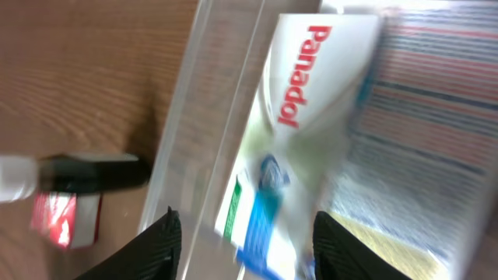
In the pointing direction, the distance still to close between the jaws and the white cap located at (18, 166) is 7.0 centimeters.
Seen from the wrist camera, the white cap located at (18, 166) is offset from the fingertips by 15.1 centimeters to the left.
